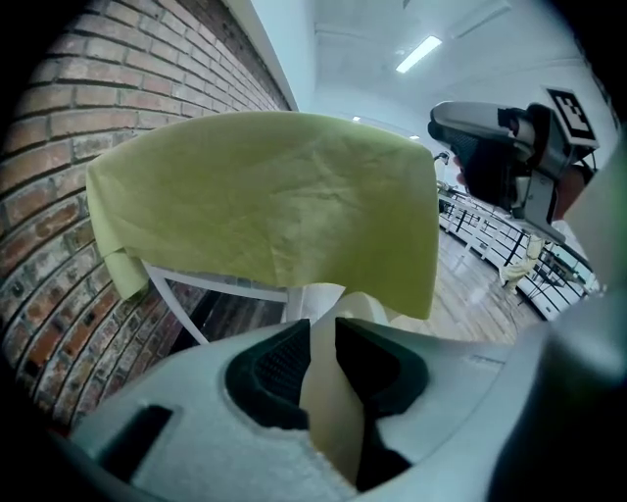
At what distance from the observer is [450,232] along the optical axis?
7.268 feet

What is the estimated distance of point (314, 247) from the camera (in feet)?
0.51

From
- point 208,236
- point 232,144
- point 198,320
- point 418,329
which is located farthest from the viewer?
point 418,329

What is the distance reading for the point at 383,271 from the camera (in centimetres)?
15.6

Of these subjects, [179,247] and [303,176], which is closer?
[303,176]

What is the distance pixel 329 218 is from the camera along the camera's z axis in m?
0.14

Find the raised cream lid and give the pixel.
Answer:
[328,413]

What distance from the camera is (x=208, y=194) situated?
0.408 feet

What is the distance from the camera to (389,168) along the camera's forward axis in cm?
11.4

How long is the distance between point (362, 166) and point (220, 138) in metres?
0.13

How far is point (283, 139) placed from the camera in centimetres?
10.3

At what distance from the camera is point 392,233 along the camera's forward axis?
0.14 m

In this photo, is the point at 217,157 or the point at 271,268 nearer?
the point at 217,157

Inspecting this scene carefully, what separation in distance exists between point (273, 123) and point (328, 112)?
13.542 feet

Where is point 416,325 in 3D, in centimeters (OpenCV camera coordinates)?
(61.0, 47.4, 74.5)

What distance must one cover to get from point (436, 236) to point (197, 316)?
88.0 cm

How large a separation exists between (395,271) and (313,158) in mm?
139

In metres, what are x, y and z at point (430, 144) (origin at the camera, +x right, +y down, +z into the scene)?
(2.988, -2.732, 2.845)
